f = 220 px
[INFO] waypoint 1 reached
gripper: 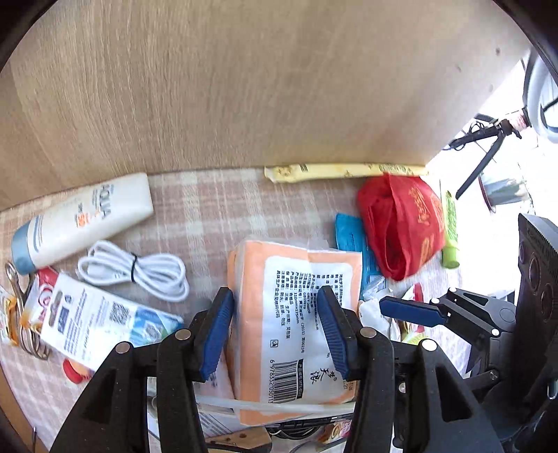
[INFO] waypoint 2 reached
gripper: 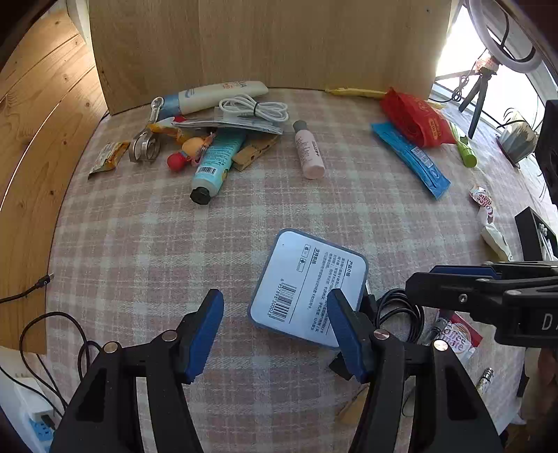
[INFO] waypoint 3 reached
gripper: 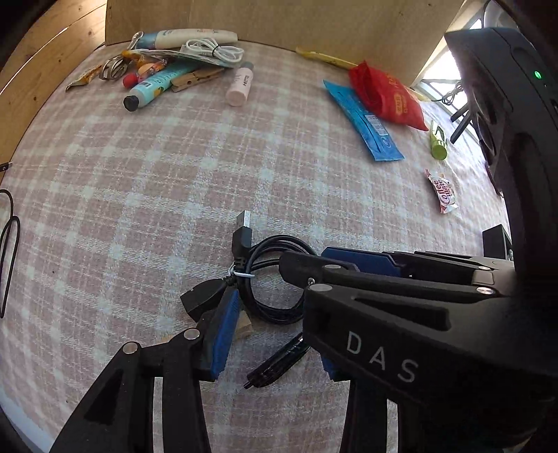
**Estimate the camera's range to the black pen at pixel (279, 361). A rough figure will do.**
around 118 millimetres

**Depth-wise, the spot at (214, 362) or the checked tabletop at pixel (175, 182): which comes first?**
the spot at (214, 362)

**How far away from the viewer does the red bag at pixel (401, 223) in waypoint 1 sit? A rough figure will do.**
around 159 millimetres

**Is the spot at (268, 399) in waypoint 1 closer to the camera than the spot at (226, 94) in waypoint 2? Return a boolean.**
true

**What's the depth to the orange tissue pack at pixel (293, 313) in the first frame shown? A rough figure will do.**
around 115 millimetres

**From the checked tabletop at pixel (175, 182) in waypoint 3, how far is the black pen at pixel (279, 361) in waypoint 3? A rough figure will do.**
around 142 millimetres

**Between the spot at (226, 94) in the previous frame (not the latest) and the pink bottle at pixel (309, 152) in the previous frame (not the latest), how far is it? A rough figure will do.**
around 131 millimetres

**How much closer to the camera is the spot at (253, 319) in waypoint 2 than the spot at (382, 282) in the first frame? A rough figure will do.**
52 millimetres

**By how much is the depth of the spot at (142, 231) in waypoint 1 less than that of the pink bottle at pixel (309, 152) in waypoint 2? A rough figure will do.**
53 millimetres

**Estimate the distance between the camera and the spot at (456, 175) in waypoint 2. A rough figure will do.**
around 222 millimetres

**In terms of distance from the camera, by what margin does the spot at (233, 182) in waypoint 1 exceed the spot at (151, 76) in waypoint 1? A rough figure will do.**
around 77 millimetres

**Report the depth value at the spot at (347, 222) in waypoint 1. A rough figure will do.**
around 177 millimetres

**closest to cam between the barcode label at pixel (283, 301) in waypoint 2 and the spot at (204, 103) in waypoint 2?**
the barcode label at pixel (283, 301) in waypoint 2

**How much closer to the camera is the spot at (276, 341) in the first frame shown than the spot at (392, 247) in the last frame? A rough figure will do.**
66 millimetres

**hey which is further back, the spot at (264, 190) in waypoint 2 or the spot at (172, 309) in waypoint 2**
the spot at (264, 190) in waypoint 2

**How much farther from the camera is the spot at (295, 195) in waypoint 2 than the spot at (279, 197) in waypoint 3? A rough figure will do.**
27 millimetres

